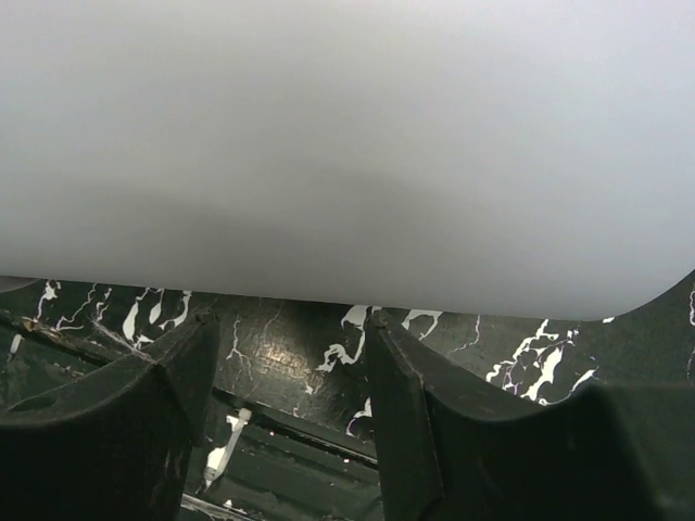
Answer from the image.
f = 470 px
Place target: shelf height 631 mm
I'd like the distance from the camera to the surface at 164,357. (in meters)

0.098

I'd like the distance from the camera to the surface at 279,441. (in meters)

0.320

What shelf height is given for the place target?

631 mm

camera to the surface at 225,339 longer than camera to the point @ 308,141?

yes

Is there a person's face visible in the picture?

No, there isn't.

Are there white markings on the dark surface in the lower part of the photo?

Yes, irregular white streaks and patches are scattered across it.

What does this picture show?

A large, smooth pale grey surface fills the upper part of the view, above two dark gripper fingers and a dark green surface with irregular white streaks and patches.

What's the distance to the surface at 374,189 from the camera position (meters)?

0.137

